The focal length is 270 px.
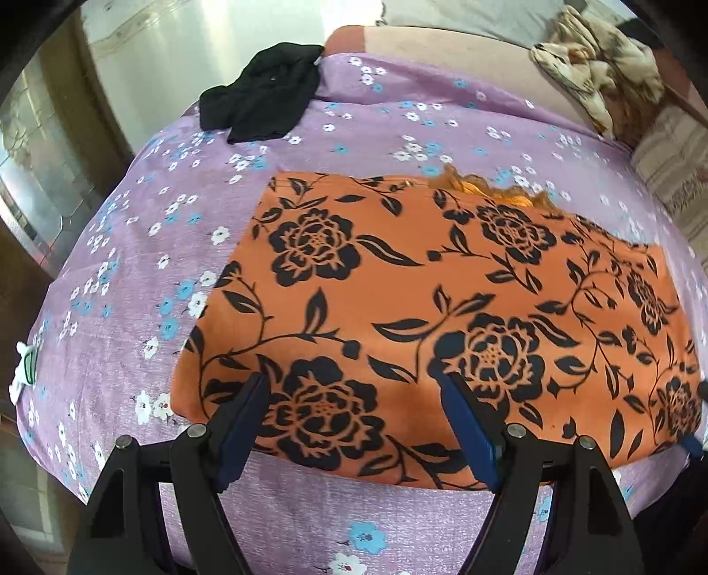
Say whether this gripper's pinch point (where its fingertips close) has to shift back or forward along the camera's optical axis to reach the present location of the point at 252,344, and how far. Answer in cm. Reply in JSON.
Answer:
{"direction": "forward", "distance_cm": 2.9}

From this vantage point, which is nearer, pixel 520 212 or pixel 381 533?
pixel 381 533

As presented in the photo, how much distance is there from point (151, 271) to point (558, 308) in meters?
0.383

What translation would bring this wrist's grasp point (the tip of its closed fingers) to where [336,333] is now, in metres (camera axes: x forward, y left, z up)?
(0.031, 0.009, 0.017)

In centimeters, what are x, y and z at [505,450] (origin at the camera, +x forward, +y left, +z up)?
(6.4, -4.6, -4.5)

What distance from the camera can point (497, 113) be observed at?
0.390 meters

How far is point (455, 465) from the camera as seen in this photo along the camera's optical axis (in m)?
0.114

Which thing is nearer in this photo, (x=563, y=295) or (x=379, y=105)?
(x=563, y=295)

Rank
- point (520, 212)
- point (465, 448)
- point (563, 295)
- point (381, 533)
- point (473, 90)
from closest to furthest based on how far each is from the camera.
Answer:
point (465, 448) → point (381, 533) → point (563, 295) → point (520, 212) → point (473, 90)

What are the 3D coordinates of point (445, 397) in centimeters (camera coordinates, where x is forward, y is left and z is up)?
(10.5, -3.9, -4.0)

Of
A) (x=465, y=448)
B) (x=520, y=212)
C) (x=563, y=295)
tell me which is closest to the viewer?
(x=465, y=448)

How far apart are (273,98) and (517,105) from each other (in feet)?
1.647

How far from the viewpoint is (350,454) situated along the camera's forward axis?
123 mm

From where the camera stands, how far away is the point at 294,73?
0.428 metres

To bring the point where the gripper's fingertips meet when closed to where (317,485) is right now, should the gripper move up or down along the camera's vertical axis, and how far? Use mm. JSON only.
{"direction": "down", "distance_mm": 71}

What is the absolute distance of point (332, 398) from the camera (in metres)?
0.139

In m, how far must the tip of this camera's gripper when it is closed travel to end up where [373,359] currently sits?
0.023

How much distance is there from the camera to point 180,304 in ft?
0.690

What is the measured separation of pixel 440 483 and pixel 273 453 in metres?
0.090

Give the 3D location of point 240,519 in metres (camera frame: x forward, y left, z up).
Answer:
(0.119, 0.070, -0.134)

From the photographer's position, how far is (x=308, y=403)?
13.7 cm

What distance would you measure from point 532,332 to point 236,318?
0.193 meters

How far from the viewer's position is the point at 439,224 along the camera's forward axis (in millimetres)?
209

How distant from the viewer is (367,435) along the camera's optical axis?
0.416ft

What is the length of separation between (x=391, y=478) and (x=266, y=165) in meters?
0.381

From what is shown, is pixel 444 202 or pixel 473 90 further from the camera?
pixel 473 90

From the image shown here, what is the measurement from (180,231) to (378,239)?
0.239m
